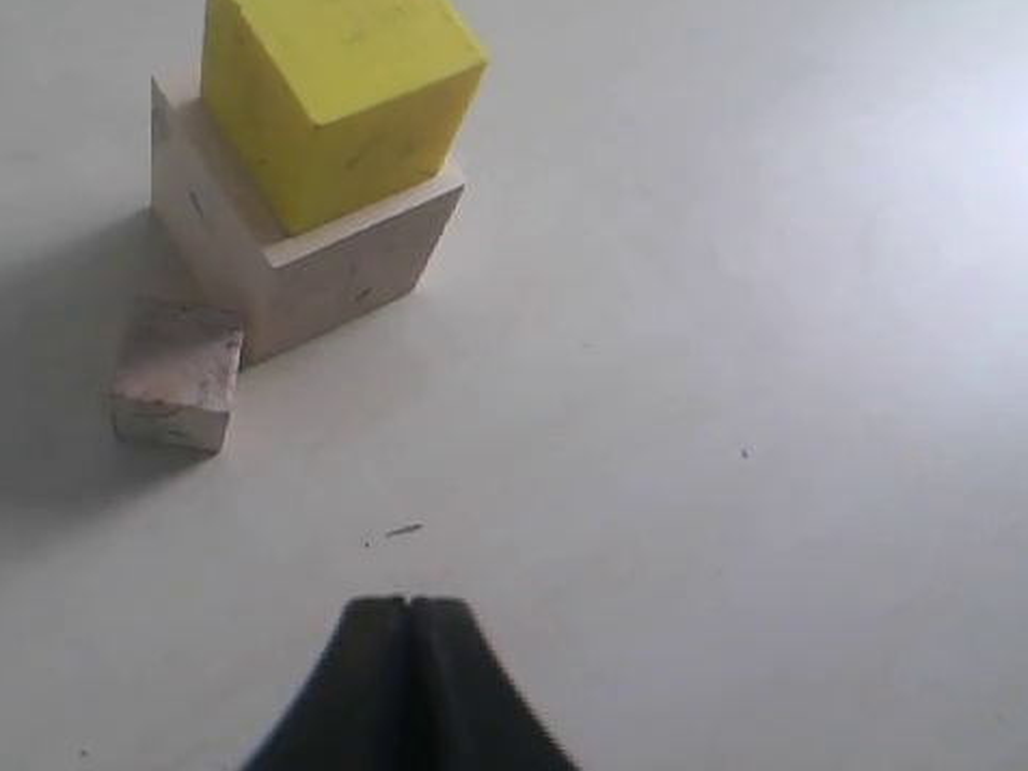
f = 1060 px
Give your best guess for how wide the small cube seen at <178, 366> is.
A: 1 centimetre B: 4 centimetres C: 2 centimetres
B
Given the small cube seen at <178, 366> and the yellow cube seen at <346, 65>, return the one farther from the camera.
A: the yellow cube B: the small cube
B
